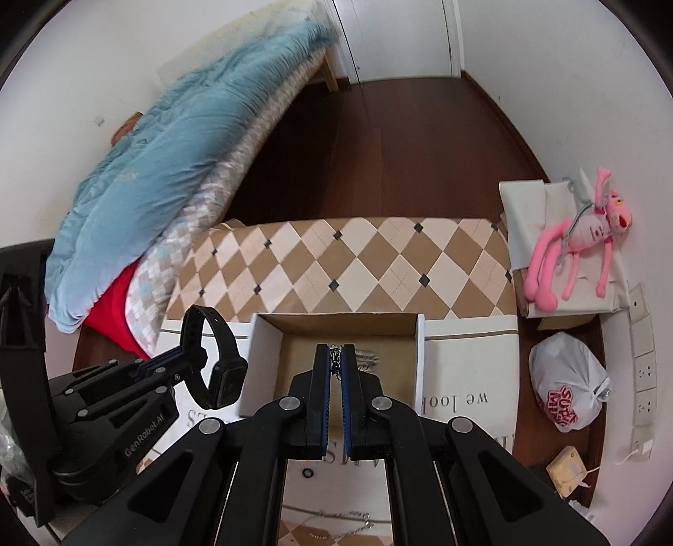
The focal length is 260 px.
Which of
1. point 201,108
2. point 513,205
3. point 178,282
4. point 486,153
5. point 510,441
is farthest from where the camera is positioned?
point 486,153

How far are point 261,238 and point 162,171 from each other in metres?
0.315

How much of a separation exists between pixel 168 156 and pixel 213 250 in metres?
0.282

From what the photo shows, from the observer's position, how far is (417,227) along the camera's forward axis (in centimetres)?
35.7

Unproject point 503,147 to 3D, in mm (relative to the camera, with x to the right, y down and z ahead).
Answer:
(870, -711, 983)

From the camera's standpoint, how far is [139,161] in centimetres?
44.2

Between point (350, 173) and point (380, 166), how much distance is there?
14.3 centimetres

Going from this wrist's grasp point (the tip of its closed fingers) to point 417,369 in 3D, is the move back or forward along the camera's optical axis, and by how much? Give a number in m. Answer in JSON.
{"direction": "forward", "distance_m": 0.080}

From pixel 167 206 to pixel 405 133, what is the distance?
1217 millimetres

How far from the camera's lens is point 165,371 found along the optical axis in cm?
13.4

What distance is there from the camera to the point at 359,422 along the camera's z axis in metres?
0.071

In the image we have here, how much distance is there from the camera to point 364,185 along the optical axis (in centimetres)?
107.3

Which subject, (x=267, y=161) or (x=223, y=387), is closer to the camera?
(x=223, y=387)

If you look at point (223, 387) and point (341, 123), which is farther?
point (341, 123)

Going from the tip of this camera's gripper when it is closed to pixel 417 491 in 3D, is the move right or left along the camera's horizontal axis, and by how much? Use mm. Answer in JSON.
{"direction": "right", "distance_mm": 17}

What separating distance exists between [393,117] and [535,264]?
125.9 cm

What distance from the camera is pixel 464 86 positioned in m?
1.346

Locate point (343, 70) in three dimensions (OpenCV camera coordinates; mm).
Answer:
(72, -1770, 1583)

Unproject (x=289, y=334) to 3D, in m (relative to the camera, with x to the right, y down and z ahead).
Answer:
(-0.059, 0.065, 0.334)

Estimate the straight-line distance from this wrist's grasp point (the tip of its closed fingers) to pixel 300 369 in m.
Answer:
0.198

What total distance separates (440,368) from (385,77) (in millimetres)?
2280

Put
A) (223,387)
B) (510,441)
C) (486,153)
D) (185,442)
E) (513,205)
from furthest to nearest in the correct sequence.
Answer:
(486,153), (513,205), (510,441), (223,387), (185,442)

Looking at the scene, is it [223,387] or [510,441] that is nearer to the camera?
[223,387]

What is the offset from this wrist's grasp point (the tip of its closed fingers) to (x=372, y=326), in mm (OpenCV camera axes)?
(41, 8, 148)

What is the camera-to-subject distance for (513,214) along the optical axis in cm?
59.2

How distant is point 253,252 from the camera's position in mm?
424

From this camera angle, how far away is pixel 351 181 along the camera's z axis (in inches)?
43.46
